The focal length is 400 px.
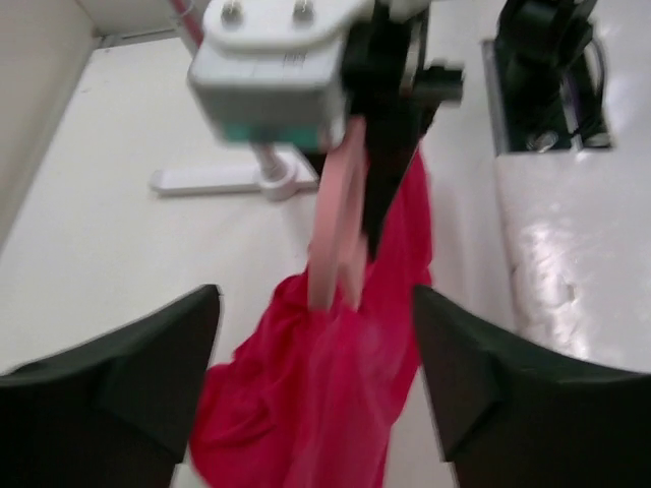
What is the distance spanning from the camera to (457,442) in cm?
9.7

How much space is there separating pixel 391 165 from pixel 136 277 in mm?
436

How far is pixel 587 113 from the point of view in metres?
0.48

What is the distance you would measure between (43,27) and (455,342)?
0.90m

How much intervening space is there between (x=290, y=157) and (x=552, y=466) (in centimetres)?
51.1

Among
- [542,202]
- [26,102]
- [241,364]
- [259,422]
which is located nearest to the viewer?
[259,422]

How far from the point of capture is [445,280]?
0.43 metres

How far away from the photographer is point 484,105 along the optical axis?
52.1 cm

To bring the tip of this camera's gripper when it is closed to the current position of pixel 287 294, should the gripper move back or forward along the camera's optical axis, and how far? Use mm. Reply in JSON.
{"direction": "forward", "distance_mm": 259}

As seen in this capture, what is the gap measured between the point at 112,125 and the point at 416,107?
651 mm

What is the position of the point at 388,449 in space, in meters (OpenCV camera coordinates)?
(0.056, 0.189, 0.373)

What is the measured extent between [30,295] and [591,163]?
2.404 feet

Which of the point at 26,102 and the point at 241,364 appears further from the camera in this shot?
the point at 26,102

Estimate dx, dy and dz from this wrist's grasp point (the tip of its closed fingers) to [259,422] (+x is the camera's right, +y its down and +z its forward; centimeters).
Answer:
(-6.1, 15.3, 23.8)

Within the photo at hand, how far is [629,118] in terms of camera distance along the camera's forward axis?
46.8cm

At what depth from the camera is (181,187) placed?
0.55 m

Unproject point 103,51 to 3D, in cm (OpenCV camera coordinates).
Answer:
(-43.0, -37.9, 75.2)

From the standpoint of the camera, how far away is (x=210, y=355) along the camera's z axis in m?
0.14

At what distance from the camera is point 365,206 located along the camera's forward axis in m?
0.21

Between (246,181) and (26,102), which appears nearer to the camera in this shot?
(246,181)

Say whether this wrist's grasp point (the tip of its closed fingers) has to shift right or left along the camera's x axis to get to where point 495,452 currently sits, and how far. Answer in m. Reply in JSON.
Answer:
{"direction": "right", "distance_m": 0.038}

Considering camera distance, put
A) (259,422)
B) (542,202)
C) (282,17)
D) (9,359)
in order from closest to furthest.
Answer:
(282,17) < (259,422) < (542,202) < (9,359)

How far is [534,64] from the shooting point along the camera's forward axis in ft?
1.45

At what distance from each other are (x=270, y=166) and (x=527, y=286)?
31.9 cm

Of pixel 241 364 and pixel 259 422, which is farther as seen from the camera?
pixel 241 364

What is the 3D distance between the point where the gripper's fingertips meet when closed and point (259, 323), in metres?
0.30

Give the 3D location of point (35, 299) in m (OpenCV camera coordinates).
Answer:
(-0.396, 0.067, 0.532)
